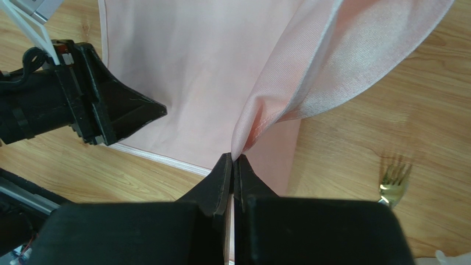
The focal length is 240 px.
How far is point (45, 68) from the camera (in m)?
0.216
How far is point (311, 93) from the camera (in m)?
0.133
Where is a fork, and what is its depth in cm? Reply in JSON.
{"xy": [395, 181], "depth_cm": 27.1}
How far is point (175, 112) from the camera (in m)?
0.329
